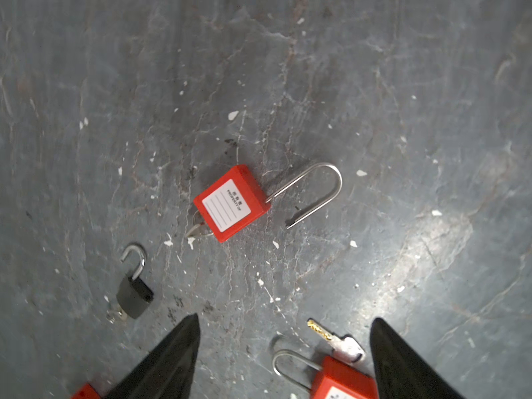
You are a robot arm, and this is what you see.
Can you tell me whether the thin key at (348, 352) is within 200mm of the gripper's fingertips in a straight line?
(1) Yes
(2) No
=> 1
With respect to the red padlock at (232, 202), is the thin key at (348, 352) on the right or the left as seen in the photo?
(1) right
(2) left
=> 1
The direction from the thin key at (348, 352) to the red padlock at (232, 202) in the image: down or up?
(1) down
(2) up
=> 2
